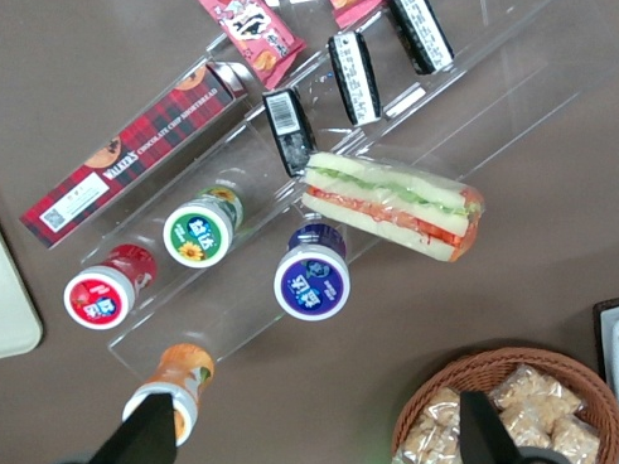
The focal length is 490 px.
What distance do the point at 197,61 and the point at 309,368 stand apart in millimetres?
398

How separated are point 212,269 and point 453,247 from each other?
360 millimetres

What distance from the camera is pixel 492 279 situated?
1.936 feet

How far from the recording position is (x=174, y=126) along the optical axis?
44.9 centimetres

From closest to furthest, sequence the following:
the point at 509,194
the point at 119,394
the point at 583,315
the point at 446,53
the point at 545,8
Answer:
the point at 446,53
the point at 545,8
the point at 509,194
the point at 583,315
the point at 119,394

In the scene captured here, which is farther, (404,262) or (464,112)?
(404,262)

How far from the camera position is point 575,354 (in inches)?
24.12

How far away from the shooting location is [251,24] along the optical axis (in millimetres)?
460

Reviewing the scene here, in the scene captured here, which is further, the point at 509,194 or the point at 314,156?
the point at 509,194

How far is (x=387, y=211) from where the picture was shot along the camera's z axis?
34.4 cm

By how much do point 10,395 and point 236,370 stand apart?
305 millimetres

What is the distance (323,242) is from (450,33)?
294 millimetres

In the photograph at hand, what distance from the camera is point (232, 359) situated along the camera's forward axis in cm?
64.6

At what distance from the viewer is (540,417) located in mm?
587

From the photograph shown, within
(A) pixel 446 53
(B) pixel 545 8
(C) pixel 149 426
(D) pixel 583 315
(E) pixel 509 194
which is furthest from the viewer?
(D) pixel 583 315

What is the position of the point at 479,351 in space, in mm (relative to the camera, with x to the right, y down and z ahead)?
(223, 156, 619)

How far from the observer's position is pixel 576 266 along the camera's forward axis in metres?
0.577

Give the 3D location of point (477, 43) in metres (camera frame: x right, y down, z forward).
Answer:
(0.182, -0.205, 0.510)

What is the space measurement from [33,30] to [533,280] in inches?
25.18

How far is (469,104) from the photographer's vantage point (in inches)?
20.85

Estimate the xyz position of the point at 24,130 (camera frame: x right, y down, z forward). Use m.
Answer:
(-0.320, -0.115, 0.573)

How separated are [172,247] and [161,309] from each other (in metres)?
0.231

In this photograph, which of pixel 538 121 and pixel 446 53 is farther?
pixel 538 121
